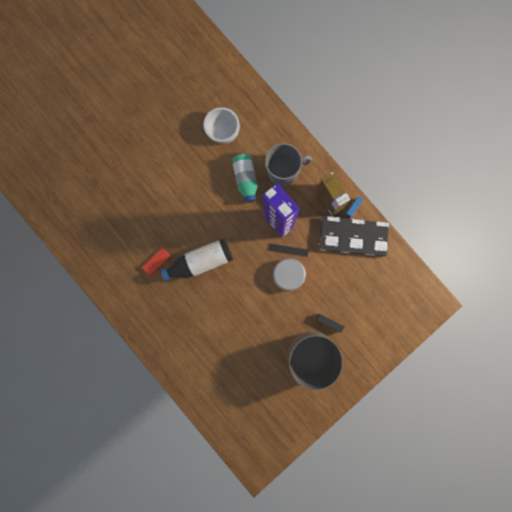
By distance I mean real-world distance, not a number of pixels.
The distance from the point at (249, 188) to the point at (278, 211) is 0.235 metres.
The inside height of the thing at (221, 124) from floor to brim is 0.039 metres.
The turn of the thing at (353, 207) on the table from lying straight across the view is 54 deg.
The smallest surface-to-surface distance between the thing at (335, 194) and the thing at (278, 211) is 0.107 metres.
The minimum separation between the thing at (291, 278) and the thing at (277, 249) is 0.013 metres.
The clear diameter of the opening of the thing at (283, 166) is 0.088 metres.
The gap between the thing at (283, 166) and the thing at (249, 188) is 0.033 metres.
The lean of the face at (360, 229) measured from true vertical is 90 deg.
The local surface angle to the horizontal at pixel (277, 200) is 1 deg.
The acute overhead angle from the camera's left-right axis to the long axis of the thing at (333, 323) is 28 deg.
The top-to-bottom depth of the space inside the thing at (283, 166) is 0.081 metres.
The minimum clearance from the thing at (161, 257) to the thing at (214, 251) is 0.022 metres.
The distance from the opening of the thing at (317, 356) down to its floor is 0.110 metres.
